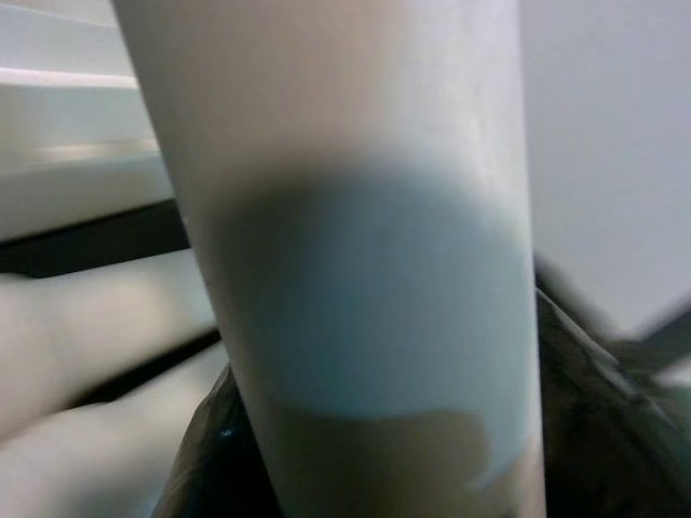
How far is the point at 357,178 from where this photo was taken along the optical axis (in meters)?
0.05

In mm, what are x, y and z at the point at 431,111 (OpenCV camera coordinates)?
(10, -17, 50)

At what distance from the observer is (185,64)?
4.7 centimetres

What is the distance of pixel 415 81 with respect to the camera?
48 mm

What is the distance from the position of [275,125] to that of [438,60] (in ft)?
0.06

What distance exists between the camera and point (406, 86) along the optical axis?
48mm

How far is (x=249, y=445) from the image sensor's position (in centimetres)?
6.1

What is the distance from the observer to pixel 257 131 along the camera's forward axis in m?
0.05

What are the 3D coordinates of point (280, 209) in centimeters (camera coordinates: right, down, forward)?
(-0.8, -0.5, 5.1)

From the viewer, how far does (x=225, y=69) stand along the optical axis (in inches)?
1.83

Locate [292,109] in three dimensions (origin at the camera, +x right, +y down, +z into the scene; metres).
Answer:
(-0.006, -0.016, 0.048)

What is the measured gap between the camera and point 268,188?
0.05 metres

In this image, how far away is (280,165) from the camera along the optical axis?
0.162 feet

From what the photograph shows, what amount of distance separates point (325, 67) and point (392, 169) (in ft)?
0.04
